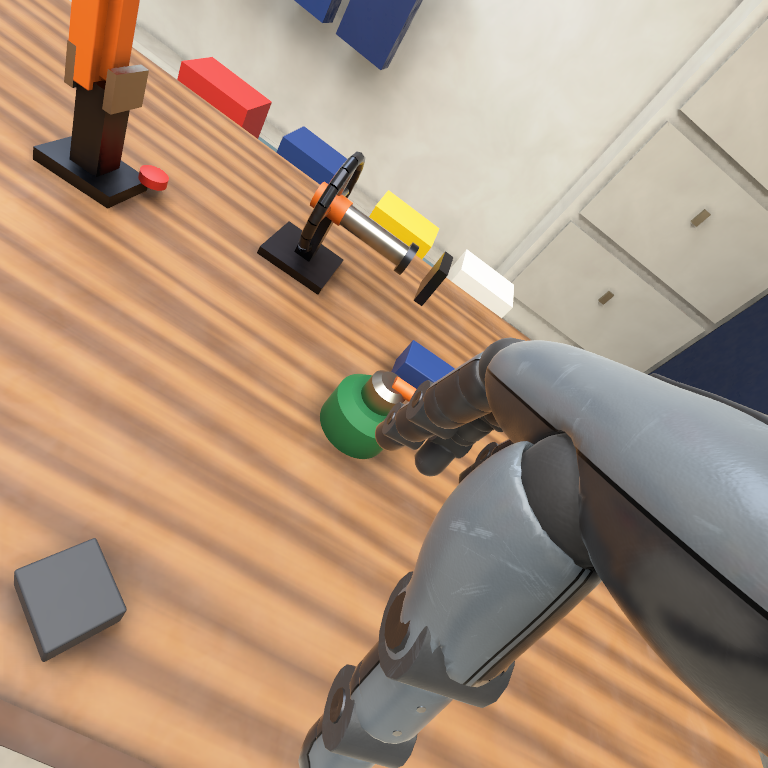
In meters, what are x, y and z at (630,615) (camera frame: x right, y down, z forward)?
(0.035, 0.033, 0.065)

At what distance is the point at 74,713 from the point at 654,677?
0.666 m

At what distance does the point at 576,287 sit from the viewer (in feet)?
9.183

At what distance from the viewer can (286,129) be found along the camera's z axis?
2952 millimetres

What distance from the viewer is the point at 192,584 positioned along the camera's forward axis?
386mm

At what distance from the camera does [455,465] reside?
2.136 ft

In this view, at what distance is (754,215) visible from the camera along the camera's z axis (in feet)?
7.707

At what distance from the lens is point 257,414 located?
0.523 m

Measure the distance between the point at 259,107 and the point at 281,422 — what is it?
3.308ft

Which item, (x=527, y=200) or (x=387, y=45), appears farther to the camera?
(x=527, y=200)

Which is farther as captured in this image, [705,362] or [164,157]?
[705,362]

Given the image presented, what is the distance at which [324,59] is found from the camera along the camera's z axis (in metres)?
2.664

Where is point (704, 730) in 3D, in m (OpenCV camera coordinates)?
(0.421, 0.455, 0.603)

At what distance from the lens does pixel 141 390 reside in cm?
46.5

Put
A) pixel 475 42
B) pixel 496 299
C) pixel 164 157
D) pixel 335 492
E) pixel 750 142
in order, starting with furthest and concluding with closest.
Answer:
pixel 475 42 → pixel 750 142 → pixel 496 299 → pixel 164 157 → pixel 335 492

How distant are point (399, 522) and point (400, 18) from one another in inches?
101.64

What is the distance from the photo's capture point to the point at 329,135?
2.911 m

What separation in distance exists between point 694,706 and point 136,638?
0.708 metres

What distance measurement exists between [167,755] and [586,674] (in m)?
0.469

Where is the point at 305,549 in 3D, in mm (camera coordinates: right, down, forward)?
(-78, 165, 458)

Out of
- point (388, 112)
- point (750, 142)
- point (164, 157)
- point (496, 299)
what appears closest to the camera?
point (164, 157)

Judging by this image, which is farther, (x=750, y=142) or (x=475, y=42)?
(x=475, y=42)

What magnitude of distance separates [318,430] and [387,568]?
0.176 metres
